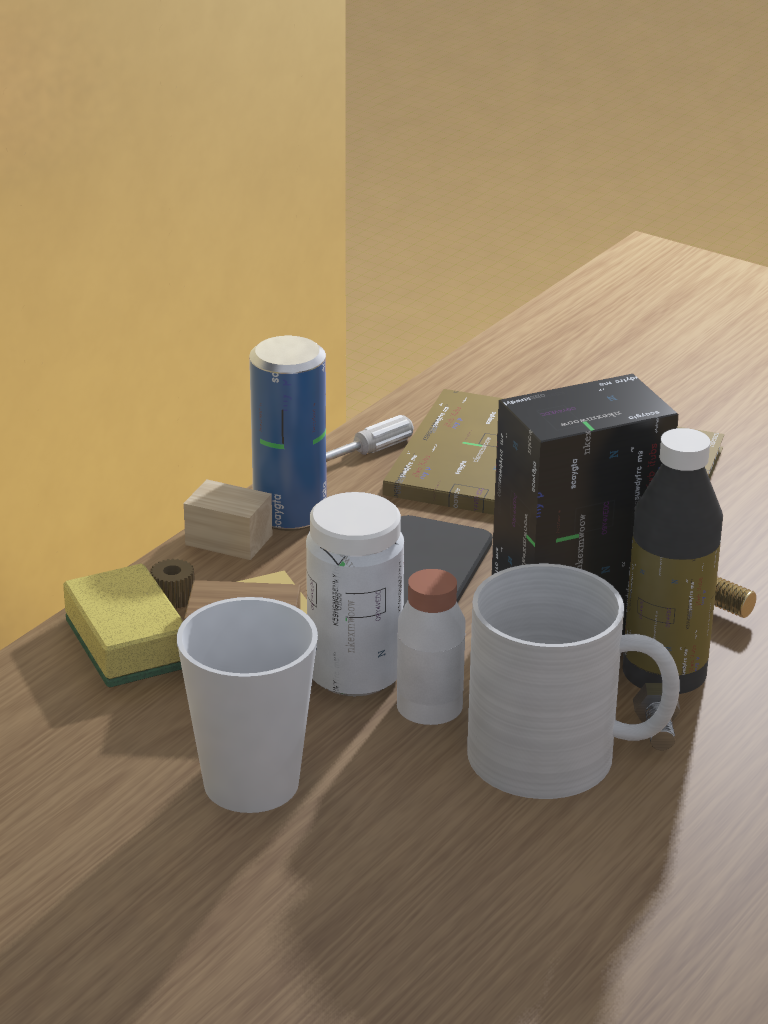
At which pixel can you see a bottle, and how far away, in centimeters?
(675, 562), 135.9 centimeters

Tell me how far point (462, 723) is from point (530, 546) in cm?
12.0

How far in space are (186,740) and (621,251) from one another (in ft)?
2.672

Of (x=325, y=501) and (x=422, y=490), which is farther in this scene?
(x=422, y=490)

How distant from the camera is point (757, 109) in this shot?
409.0 cm

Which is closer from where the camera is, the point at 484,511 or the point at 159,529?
the point at 484,511

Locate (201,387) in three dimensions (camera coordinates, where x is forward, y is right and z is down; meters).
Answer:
(2.139, -0.178, -0.121)

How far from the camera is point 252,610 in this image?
130.9 centimetres

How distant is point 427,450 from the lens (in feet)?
5.436

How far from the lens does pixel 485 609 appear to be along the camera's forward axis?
1327 millimetres

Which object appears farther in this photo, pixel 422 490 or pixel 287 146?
pixel 287 146

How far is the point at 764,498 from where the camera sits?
162.4cm

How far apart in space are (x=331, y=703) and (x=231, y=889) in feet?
0.613

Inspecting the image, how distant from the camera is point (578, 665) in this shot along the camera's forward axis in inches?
50.05

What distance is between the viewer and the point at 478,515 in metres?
1.600

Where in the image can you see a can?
[289,427]

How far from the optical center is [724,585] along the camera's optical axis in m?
1.478

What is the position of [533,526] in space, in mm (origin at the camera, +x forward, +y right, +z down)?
(1377, 94, 9)

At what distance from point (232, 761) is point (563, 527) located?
0.263 meters
